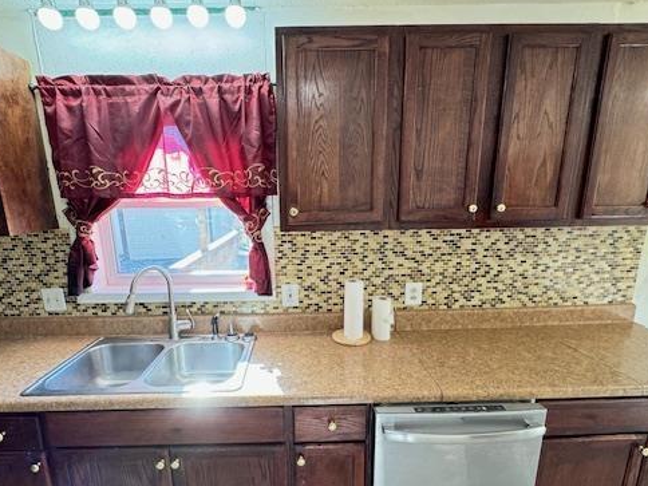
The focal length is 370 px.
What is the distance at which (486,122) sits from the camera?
1506 mm

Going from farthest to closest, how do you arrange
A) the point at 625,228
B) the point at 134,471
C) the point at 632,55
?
1. the point at 625,228
2. the point at 632,55
3. the point at 134,471

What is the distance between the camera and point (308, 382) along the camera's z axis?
1.34 meters

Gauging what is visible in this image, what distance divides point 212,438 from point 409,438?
71cm

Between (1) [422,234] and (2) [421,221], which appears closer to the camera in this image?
(2) [421,221]

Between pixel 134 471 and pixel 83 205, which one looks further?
pixel 83 205

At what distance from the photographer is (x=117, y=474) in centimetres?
128

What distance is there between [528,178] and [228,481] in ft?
5.52

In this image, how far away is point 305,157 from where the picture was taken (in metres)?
1.47

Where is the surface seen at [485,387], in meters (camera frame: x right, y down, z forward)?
(0.58, 0.53, 1.33)

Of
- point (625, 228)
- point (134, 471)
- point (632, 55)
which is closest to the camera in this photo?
point (134, 471)

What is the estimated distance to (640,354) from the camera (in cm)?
160

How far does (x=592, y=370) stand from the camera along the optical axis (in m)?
1.46

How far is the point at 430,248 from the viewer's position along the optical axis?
6.07 ft

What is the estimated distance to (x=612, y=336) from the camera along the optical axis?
70.1 inches

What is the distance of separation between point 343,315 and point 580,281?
121 centimetres

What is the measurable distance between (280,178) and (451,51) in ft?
2.57

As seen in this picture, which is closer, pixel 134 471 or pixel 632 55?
pixel 134 471

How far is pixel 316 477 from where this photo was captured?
1.34 metres

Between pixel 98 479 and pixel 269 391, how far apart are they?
0.76m

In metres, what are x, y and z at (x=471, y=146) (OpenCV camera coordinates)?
(0.57, -0.37, 1.51)

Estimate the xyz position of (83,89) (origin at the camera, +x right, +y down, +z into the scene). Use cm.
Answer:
(-105, -66, 160)

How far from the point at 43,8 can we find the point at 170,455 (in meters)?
1.78
